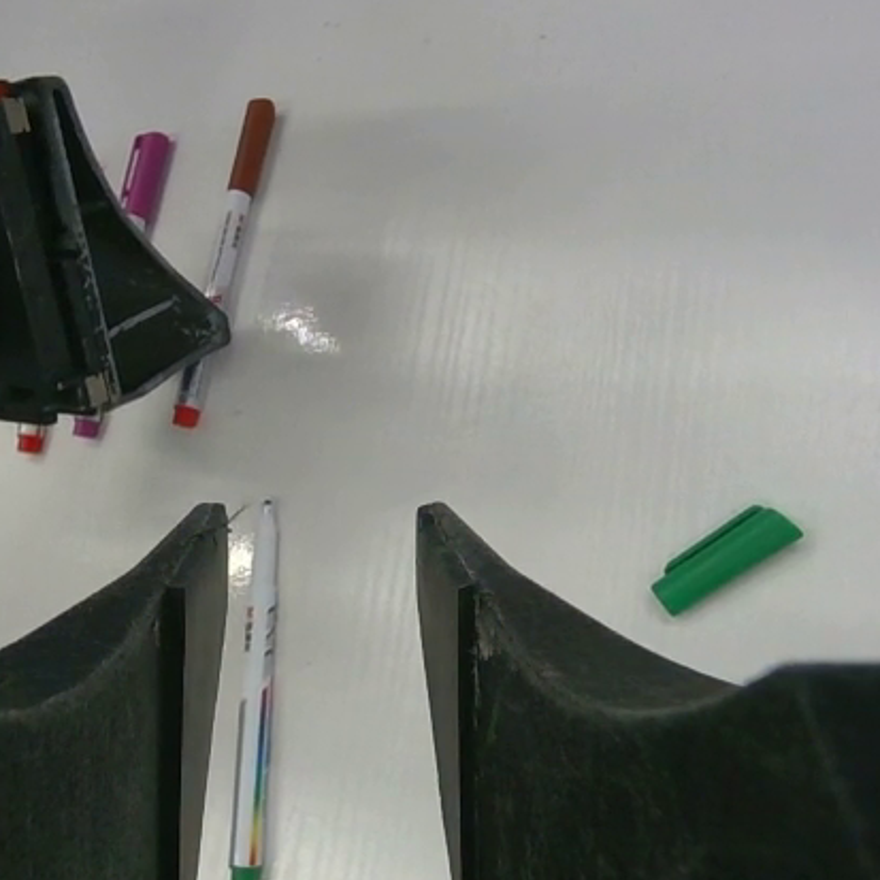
Going to the green cap near column 755, row 533 and then back again, does the gripper move rightward first, in the camera's view?
Answer:
yes
To line up the gripper with the green cap near column 755, row 533, which way, right or left, should the gripper be moved in the camera's view?
Answer:
right
